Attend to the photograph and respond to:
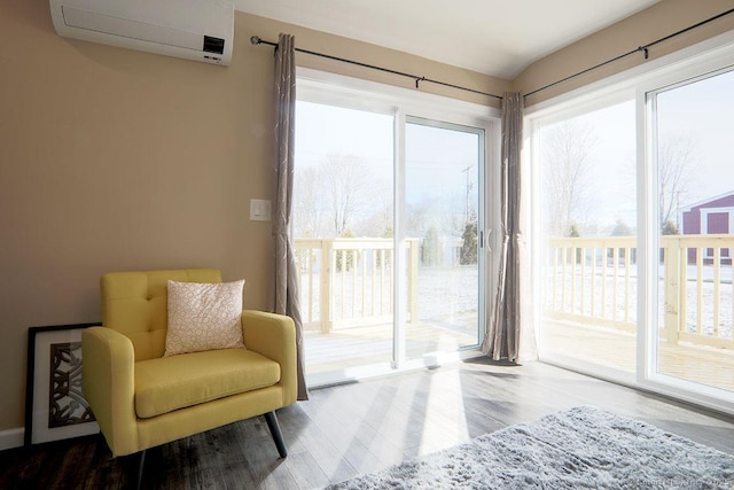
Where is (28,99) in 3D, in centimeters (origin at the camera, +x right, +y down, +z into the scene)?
(-173, -75, 209)

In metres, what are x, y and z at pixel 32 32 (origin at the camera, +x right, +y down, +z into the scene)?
(-1.72, -1.09, 2.10)

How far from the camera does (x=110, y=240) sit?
7.38 feet

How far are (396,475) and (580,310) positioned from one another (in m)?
2.68

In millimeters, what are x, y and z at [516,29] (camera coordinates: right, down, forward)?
(1099, -1583, 2992)

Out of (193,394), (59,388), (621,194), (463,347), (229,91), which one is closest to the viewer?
(193,394)

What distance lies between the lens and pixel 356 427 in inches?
86.4

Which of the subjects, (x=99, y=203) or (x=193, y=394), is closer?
(x=193, y=394)

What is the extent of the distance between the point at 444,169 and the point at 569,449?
228 centimetres

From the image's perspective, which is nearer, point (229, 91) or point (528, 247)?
point (229, 91)

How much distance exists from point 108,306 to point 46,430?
2.39 ft

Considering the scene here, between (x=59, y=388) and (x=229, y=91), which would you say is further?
(x=229, y=91)

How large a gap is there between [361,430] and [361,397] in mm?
496

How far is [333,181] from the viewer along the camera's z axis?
3186mm

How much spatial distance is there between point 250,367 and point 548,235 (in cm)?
280

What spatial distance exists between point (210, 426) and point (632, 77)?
326 cm

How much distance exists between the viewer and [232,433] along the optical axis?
7.06ft

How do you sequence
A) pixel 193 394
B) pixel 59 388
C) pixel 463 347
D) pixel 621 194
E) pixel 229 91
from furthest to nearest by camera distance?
1. pixel 463 347
2. pixel 621 194
3. pixel 229 91
4. pixel 59 388
5. pixel 193 394

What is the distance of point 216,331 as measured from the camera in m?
2.11

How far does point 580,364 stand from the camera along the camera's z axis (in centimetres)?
321

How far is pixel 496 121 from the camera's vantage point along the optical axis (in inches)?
147

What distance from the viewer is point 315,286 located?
3.67 meters

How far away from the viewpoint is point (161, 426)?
1581 millimetres
